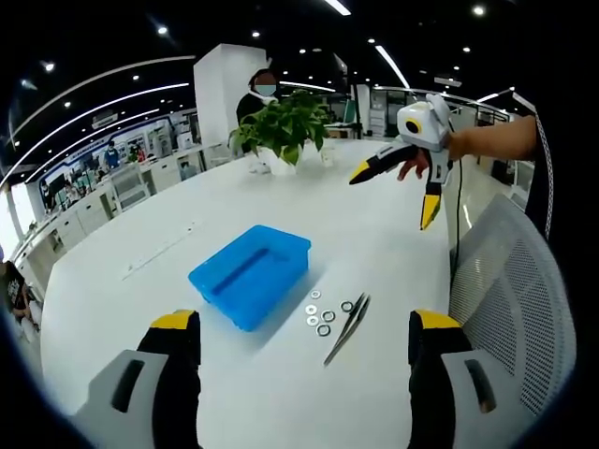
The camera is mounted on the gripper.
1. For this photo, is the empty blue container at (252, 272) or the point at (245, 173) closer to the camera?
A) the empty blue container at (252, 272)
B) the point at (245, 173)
A) the empty blue container at (252, 272)
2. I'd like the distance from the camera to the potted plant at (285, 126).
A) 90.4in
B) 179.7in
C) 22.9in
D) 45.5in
C) 22.9in
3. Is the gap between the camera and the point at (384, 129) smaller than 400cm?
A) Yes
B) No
B) No
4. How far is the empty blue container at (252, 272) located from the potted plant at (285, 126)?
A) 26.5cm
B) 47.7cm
B) 47.7cm
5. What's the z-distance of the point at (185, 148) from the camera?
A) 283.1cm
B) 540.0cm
A) 283.1cm
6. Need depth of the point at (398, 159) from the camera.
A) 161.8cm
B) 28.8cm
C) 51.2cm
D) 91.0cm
B) 28.8cm
